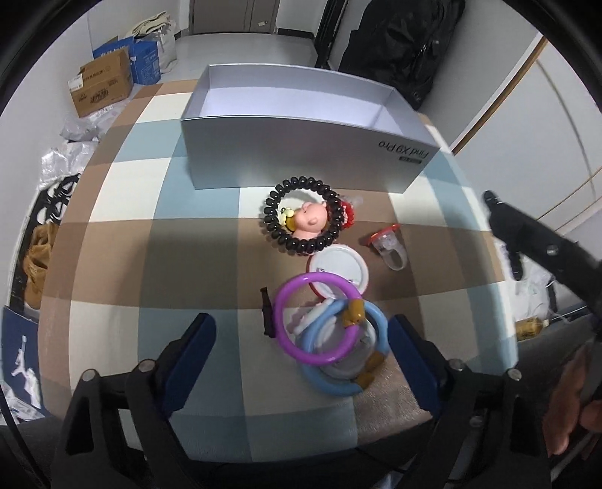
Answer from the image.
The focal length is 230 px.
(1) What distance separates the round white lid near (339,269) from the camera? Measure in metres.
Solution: 0.151 metres
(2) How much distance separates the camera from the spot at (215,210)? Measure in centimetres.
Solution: 15.3 centimetres
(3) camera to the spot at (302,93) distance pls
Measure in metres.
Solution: 0.181 metres
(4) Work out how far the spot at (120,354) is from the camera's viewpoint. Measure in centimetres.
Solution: 10.0 centimetres
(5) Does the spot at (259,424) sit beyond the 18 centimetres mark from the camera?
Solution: no
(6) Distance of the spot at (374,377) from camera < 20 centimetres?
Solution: yes
